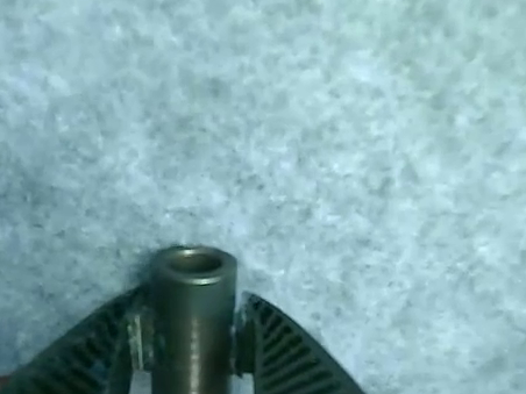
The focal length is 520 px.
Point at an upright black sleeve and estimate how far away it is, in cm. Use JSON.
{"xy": [191, 327], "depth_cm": 10.4}
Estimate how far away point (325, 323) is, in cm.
12.3
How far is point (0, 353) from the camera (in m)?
0.124
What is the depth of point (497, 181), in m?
0.114
